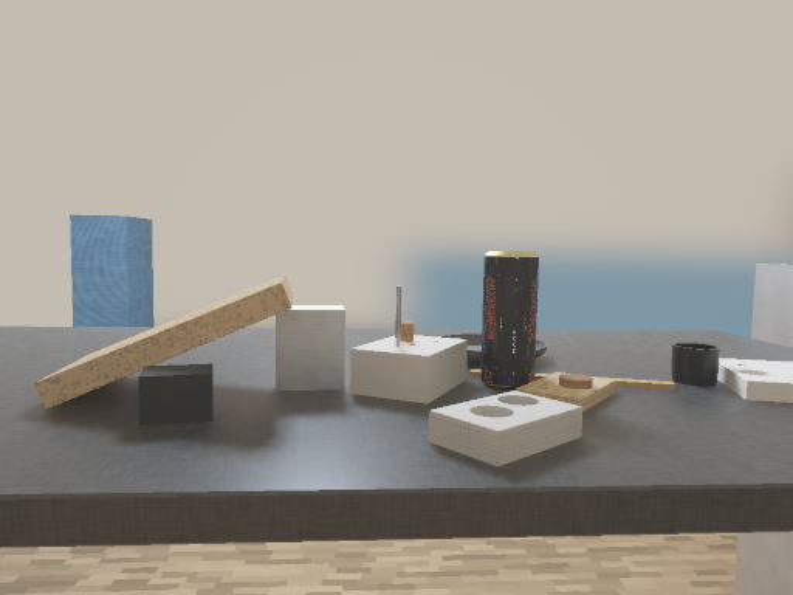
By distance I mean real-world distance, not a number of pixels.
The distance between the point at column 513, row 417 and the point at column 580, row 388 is 15.9cm.
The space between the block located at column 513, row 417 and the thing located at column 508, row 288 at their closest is 9.2cm.
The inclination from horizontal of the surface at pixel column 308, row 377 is 90 deg.
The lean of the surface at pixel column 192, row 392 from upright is 0 deg.
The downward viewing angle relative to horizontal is 5 deg.
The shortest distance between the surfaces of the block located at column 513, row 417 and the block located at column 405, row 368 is 7.5cm.
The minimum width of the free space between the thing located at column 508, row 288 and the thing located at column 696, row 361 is 15.6cm.
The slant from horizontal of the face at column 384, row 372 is 90 deg.
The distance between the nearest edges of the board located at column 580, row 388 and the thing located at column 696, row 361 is 9.3cm.
